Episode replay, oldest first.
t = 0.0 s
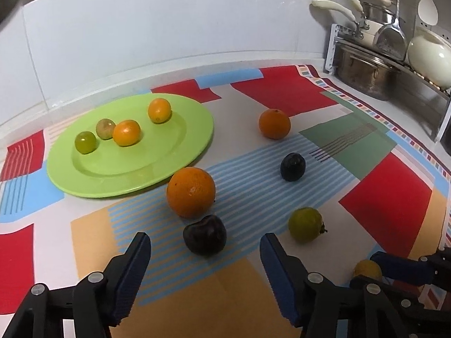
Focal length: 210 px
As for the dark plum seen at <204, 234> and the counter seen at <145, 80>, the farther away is the counter.
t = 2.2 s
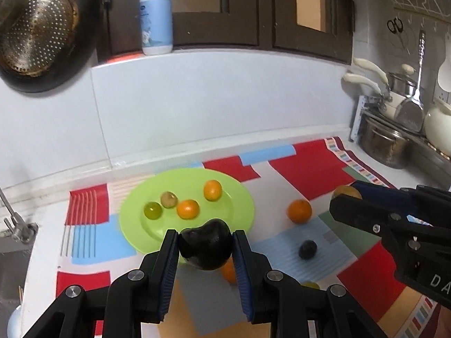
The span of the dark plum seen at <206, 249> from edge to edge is 3.0 centimetres.
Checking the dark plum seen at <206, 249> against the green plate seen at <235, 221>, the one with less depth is the dark plum.
